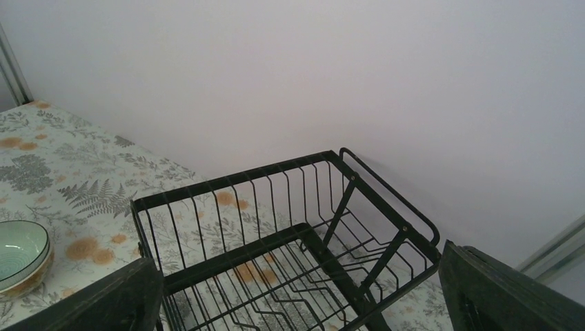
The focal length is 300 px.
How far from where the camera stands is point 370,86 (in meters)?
0.423

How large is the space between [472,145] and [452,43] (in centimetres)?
14.3

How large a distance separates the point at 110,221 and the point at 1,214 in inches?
7.03

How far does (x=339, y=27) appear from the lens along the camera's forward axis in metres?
0.398

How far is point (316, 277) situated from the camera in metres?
0.544

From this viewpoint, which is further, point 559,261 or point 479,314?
point 559,261

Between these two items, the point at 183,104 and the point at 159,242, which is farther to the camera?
the point at 183,104

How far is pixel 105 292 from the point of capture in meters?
0.067

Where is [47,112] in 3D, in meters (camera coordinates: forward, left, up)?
(0.750, 0.629, 0.142)

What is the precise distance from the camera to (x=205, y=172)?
0.678 m

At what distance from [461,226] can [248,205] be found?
0.409 m

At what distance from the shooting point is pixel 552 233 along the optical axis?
1.409ft

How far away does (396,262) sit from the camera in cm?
59.1

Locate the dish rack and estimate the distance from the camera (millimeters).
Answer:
(234, 179), 353 millimeters

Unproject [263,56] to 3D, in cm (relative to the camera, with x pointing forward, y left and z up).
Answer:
(46.3, 4.7, 17.4)

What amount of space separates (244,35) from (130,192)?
0.399 meters

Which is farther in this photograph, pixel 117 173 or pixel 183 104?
pixel 117 173

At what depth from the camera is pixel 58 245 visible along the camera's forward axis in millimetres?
498
